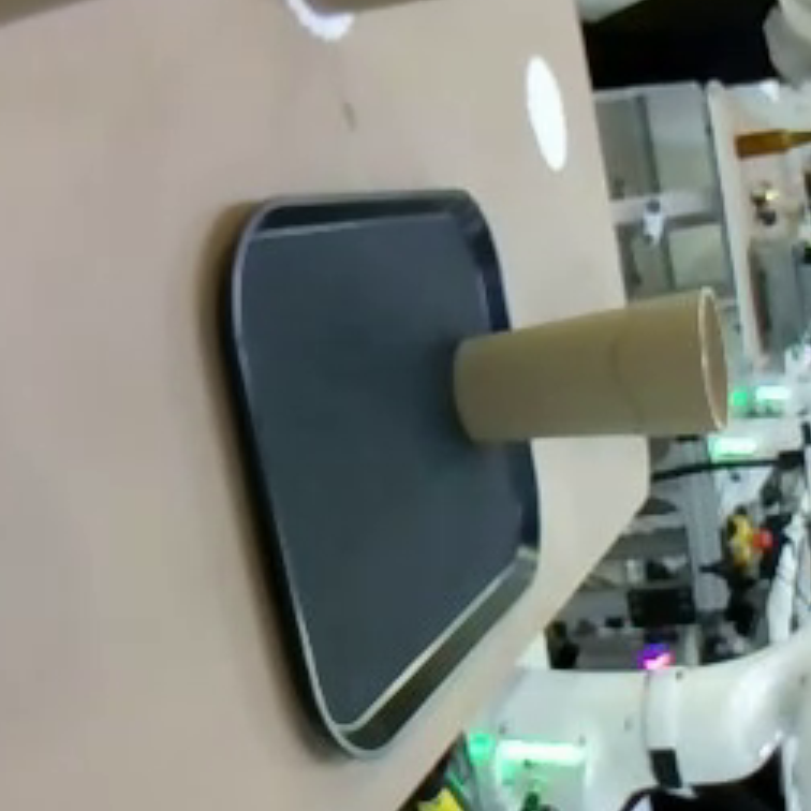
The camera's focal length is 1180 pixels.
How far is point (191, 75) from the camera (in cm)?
46.9
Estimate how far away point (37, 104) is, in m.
0.37
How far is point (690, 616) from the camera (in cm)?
261.4
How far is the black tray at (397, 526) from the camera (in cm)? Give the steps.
Physical size ≈ 26.2 cm
Edges: (342, 197), (428, 694)
Size in pixels = √((428 − 342)² + (694 − 197)²) = 504 px
Distance from the camera = focal length × physical size ÷ size in pixels = 1180 × 26.2 ÷ 504 = 61.3 cm
